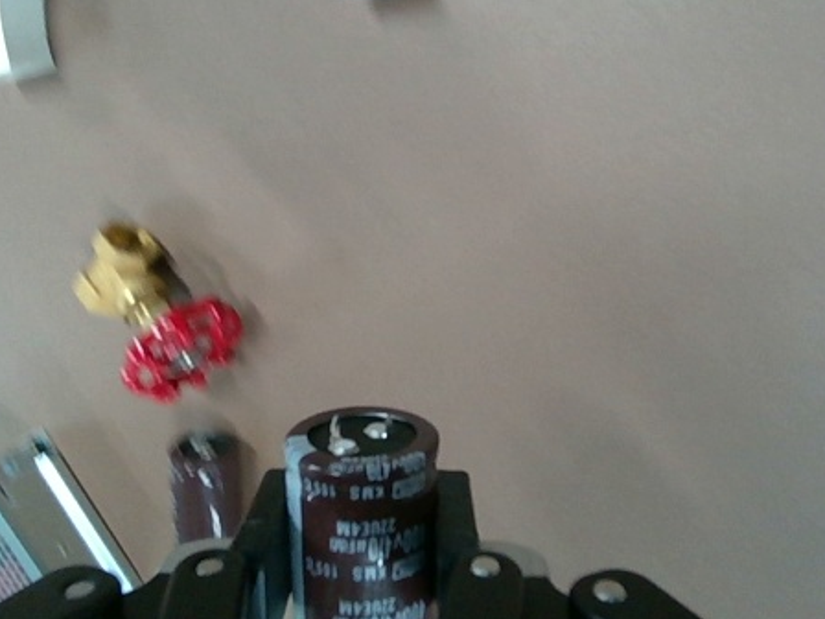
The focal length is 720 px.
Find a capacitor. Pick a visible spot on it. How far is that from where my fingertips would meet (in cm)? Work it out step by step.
Where the fingertips would meet: pixel (364, 535), depth ≈ 16.4 cm
Capacitor: pixel (205, 459), depth ≈ 31.3 cm
Ahead = object depth − fingertip depth = 31.3 − 16.4 = 14.9 cm
Right of the fingertips ≈ -7.9 cm
Down from the fingertips ≈ 2.3 cm
Straight-line distance = √(ahead² + right² + down²) = √(14.9² + (-7.9)² + 2.3²) = 17.0 cm
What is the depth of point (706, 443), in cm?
25.6
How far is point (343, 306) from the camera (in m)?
0.29
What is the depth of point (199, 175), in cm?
29.8
